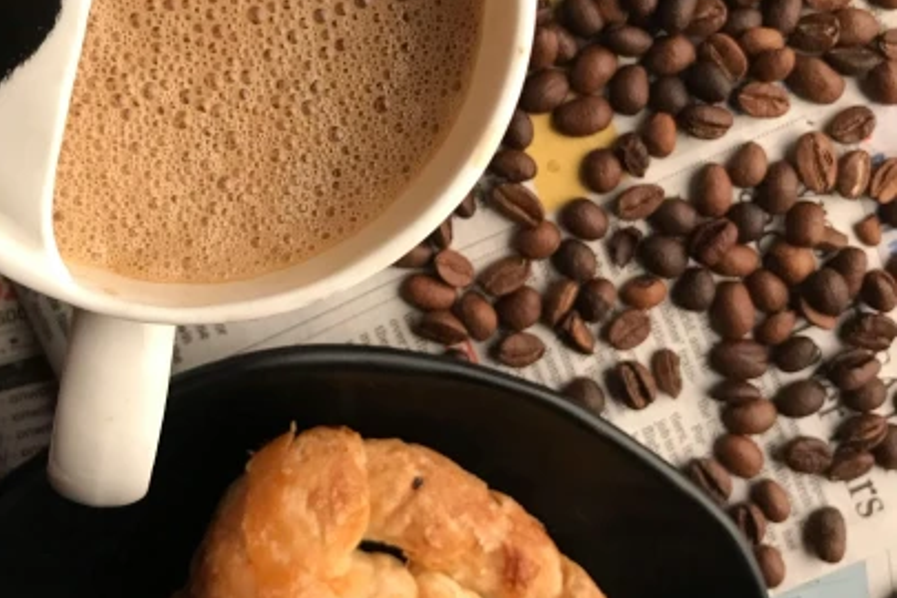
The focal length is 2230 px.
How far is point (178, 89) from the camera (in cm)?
30.4
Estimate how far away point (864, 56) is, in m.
0.391
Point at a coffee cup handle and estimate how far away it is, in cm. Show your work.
Location: (109, 410)
Edge pixels: (94, 506), (125, 320)
Apparent size = √((125 − 94)² + (506 − 320)²) = 189 px
Actual size ≈ 2.5 cm
Depth = focal length × actual size ÷ apparent size = 2230 × 2.5 ÷ 189 = 29.5 cm
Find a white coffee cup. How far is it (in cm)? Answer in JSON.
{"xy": [40, 89], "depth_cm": 28.6}
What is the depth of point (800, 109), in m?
0.395
